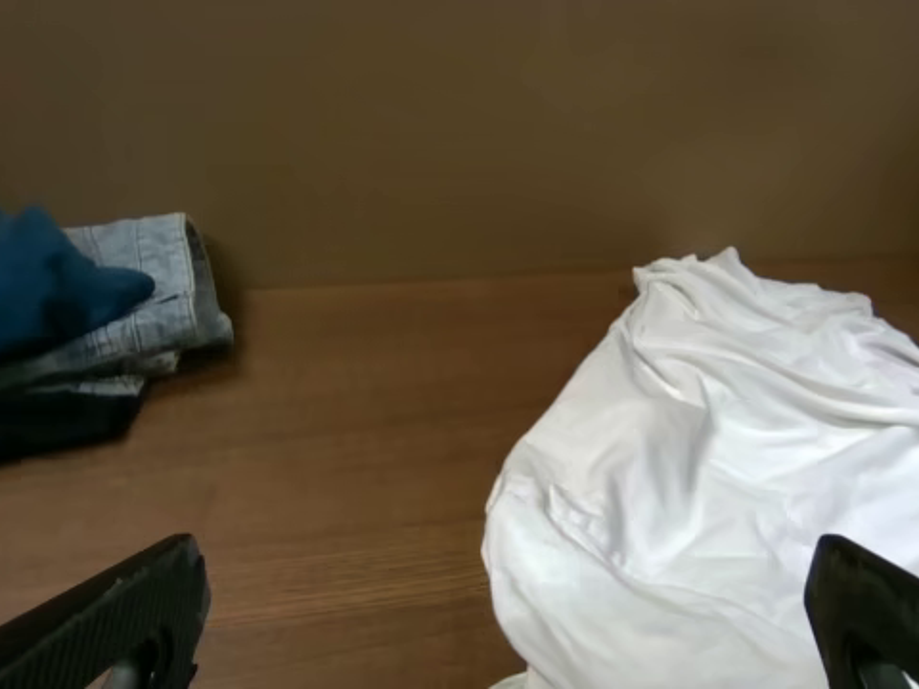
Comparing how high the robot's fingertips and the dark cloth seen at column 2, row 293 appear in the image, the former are lower.
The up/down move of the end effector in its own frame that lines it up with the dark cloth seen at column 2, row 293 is 6.1 cm down.
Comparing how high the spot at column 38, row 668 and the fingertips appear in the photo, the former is lower.
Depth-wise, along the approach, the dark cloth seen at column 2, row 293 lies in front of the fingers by 27.1 cm.
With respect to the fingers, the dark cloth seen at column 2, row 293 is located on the left.
